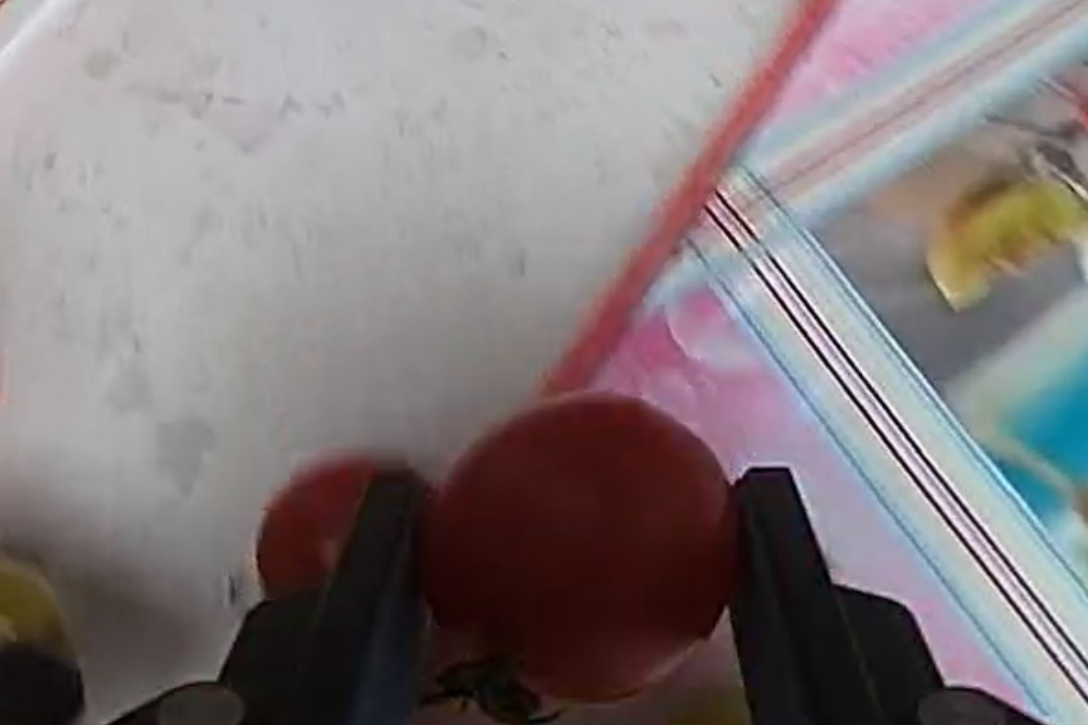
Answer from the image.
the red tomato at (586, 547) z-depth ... 102 mm.
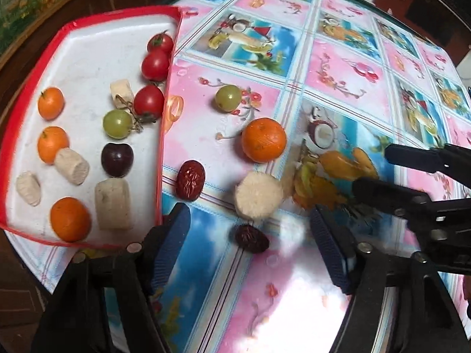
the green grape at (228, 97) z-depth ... 180 mm.
